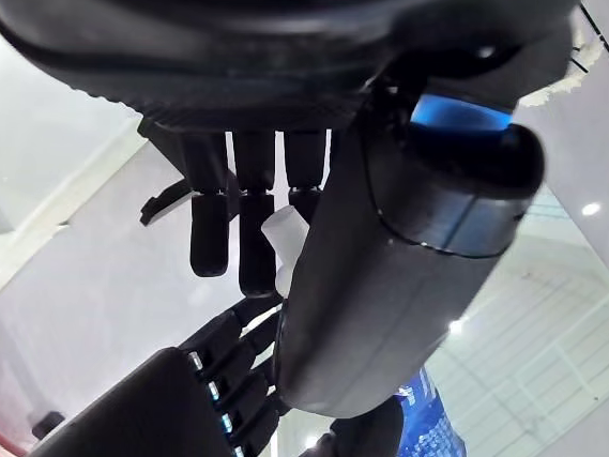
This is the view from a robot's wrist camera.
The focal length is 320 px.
* **depth reading for the spot at (518, 310):** 63 cm
* **viewer distance to the spot at (40, 204):** 39 cm
* **sensor-to-spot at (599, 371) distance:** 63 cm
* **camera range to the spot at (535, 69):** 4 cm
* **the spot at (502, 361) vs the spot at (244, 410) farther:** the spot at (502, 361)
* **the spot at (502, 361) distance from the spot at (535, 69):** 75 cm
* **the spot at (589, 155) observed depth:** 57 cm
